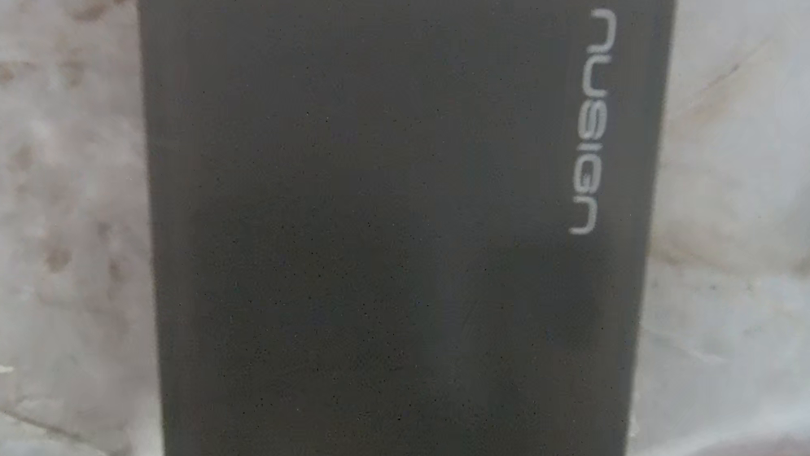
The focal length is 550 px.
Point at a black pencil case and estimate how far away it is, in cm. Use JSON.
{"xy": [405, 260], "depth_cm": 7.4}
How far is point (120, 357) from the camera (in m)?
0.101
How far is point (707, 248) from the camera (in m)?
0.103
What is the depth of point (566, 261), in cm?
7.5
